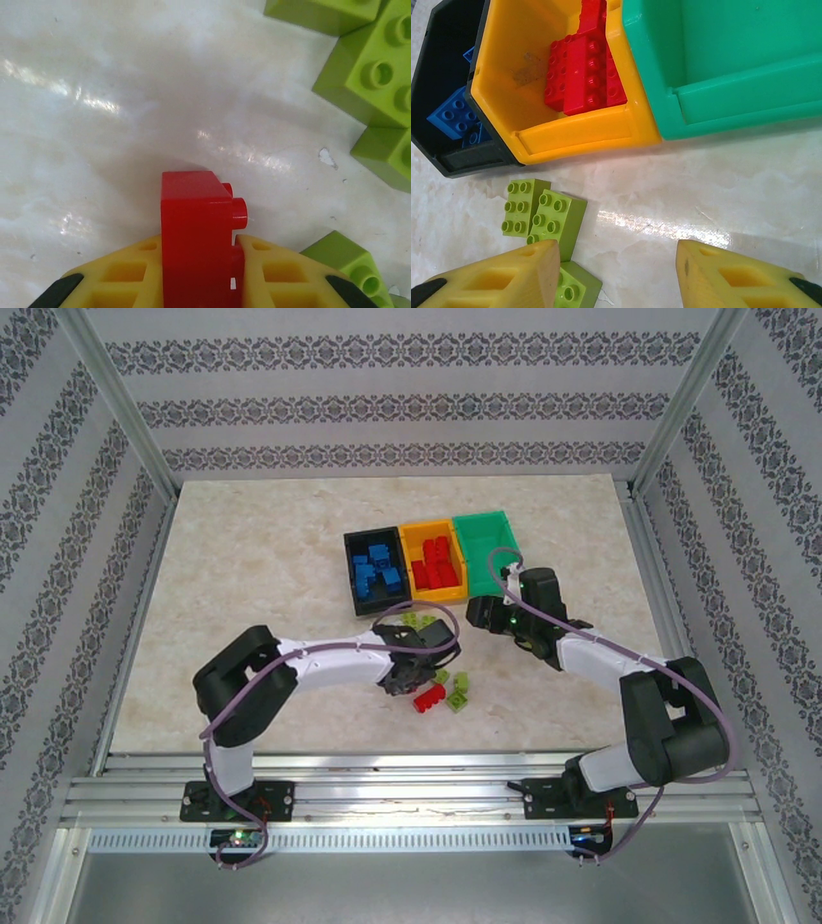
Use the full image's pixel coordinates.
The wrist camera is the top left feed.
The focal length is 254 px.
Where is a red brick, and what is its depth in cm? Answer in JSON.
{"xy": [193, 224], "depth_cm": 6.8}
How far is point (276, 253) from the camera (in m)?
0.075
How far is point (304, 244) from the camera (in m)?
0.113
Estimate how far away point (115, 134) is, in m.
0.092
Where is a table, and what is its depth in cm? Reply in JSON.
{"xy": [115, 96], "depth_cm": 9.0}
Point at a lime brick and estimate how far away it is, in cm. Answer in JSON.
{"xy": [336, 256], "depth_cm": 10.1}
